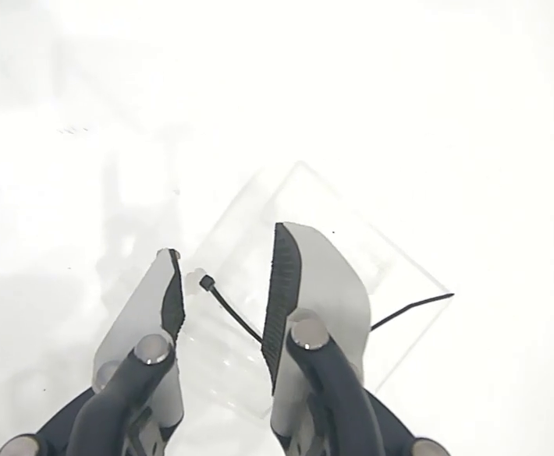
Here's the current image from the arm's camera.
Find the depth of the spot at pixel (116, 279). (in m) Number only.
0.18
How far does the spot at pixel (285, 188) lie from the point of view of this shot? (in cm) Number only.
20
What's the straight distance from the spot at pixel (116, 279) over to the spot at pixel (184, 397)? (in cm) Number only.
7
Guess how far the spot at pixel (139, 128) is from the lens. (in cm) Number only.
17
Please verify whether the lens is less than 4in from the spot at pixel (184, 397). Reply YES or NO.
NO
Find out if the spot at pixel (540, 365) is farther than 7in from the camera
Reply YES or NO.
YES
